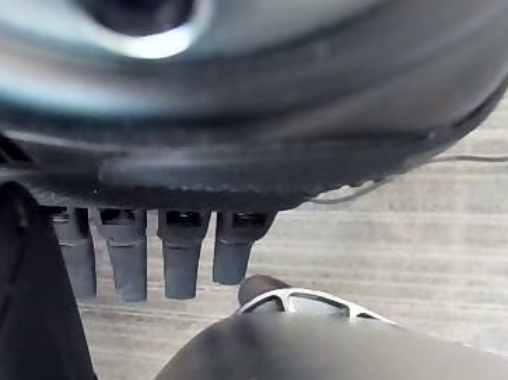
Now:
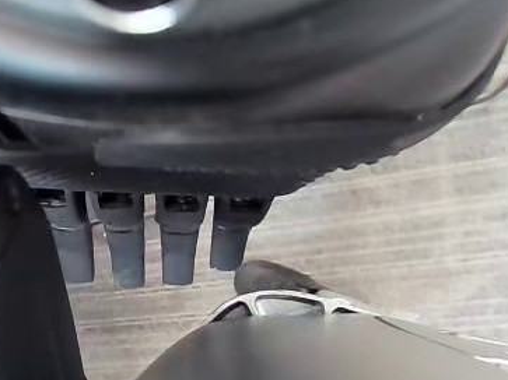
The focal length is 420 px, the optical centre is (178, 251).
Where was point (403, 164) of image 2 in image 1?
[421, 205]
